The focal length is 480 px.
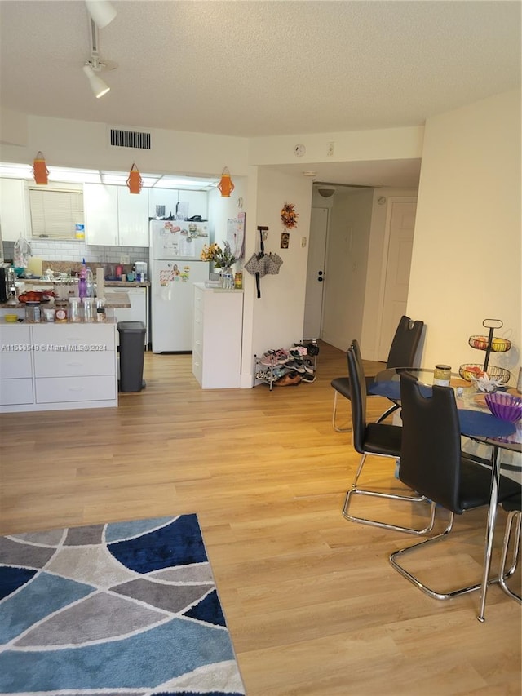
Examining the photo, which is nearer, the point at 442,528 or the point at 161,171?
the point at 442,528

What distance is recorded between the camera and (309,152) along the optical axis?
14.3 ft

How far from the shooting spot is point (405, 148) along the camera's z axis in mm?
3943

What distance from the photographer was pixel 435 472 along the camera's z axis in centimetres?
213

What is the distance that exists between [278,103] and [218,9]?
1383 millimetres

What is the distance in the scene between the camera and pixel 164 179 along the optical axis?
19.4 feet

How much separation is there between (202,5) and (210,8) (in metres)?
0.04

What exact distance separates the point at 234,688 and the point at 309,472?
5.67 ft

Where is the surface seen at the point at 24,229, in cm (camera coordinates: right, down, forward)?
(-313, -157, 637)

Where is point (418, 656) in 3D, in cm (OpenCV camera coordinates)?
(60, 118, 184)

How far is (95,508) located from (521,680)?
217 cm

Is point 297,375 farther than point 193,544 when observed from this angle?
Yes

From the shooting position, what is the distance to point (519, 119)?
2.91m

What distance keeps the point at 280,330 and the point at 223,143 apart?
6.51ft

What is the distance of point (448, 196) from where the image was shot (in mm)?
3521

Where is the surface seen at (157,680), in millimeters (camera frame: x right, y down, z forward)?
(-364, 1170, 1693)

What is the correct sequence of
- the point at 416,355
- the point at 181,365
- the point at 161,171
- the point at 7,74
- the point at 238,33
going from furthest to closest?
the point at 181,365
the point at 161,171
the point at 416,355
the point at 7,74
the point at 238,33

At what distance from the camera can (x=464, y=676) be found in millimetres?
1758

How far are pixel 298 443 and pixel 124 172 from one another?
10.0ft

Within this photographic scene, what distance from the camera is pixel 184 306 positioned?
249 inches

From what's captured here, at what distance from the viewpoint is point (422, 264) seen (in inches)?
150

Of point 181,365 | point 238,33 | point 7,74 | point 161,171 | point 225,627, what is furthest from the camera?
point 181,365

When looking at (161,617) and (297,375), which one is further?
(297,375)
